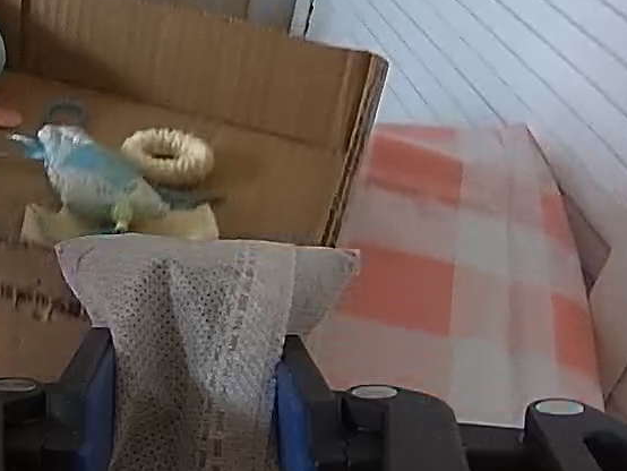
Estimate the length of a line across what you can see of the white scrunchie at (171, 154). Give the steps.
Actual span ≈ 4.7 cm
Edges: (121, 146), (214, 169)
Span in pixels = √((214 - 121)² + (169 - 146)²) = 96 px
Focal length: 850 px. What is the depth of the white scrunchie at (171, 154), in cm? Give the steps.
Depth = focal length · actual span / span in pixels = 850 · 4.7 / 96 = 41.6 cm
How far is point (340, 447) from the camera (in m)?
0.093
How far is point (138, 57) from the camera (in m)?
0.490
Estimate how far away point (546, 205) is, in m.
0.483
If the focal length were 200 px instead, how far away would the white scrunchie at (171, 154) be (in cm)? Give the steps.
Depth = focal length · actual span / span in pixels = 200 · 4.7 / 96 = 9.8 cm
